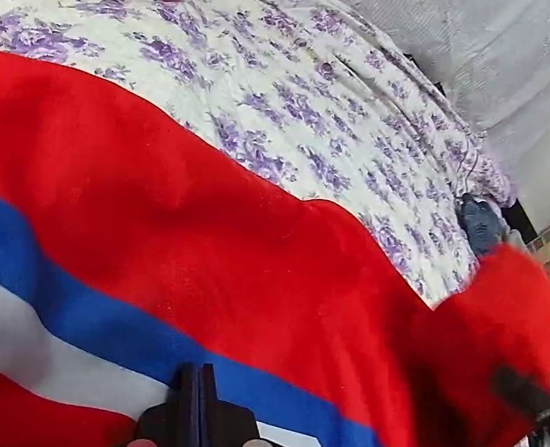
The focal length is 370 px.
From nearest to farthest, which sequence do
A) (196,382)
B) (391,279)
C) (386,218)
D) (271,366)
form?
(196,382) < (271,366) < (391,279) < (386,218)

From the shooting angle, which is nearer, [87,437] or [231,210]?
[87,437]

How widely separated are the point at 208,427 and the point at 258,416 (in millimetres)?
43

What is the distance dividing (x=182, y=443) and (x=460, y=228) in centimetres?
78.1

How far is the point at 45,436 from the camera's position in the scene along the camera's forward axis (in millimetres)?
59

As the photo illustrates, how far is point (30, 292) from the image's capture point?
0.07 meters

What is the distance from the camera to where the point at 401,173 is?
528 millimetres

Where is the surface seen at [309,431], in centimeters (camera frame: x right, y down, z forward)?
(1.7, 8.1, 13.3)

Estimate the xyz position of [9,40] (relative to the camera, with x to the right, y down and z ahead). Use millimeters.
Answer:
(-126, -103, 140)

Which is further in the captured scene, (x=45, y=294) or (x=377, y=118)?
(x=377, y=118)

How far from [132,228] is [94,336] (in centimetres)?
3.5

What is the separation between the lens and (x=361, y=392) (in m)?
0.18

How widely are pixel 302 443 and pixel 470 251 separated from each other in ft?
2.24

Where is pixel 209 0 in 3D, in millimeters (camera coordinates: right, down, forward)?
(-71, -312, 448)

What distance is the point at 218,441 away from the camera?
2.89 inches

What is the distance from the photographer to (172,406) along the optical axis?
8.4 cm

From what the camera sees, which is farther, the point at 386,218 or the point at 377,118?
the point at 377,118

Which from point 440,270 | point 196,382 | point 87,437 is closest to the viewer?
point 87,437

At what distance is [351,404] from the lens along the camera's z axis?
0.17 metres

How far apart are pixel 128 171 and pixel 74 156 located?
0.02m

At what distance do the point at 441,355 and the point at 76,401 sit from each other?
206 millimetres

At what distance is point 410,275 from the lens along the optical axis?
0.33 meters

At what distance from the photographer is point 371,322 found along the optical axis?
21.3cm
